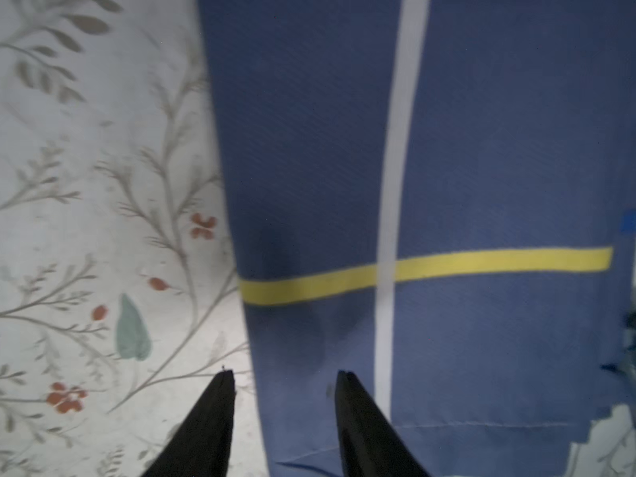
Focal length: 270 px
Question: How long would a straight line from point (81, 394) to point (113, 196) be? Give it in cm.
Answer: 9.7 centimetres or so.

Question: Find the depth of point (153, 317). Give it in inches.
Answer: Looks like 4.7 inches.

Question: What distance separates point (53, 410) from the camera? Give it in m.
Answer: That's 0.122 metres.

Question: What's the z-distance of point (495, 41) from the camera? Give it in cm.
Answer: 8.9 centimetres from the camera.

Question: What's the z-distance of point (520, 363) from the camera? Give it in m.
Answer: About 0.127 metres.

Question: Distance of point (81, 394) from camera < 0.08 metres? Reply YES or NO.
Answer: NO

